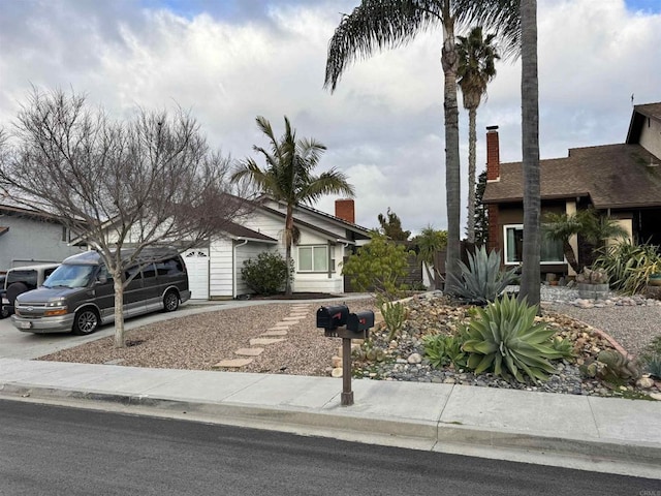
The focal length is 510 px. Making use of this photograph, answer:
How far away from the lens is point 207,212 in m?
11.2

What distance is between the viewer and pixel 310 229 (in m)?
22.3

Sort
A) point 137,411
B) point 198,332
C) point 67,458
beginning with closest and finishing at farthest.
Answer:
1. point 67,458
2. point 137,411
3. point 198,332

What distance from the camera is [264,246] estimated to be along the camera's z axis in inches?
914

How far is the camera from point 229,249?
2102 centimetres

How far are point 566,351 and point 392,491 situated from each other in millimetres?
4413

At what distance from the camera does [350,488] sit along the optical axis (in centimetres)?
415

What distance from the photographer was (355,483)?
425 centimetres

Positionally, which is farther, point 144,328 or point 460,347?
point 144,328

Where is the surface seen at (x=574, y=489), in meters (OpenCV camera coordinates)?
(1.96, 1.93, 4.06)

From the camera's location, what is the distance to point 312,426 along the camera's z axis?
19.0ft

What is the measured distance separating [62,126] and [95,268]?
4.74 metres

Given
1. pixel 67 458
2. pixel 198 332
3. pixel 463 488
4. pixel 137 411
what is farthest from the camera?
pixel 198 332

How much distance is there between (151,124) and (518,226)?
542 inches

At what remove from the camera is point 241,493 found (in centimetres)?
408

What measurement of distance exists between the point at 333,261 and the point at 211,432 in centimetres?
1676

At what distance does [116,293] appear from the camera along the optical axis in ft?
36.0

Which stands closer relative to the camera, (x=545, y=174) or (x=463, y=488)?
(x=463, y=488)

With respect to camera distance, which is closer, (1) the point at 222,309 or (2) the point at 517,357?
(2) the point at 517,357

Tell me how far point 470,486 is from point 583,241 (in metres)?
15.8

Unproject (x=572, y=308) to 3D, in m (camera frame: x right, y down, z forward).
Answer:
(5.63, 1.40, 11.77)

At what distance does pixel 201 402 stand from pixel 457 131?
8.88 meters

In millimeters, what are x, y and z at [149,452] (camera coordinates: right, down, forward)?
(-1813, 2040, 5066)
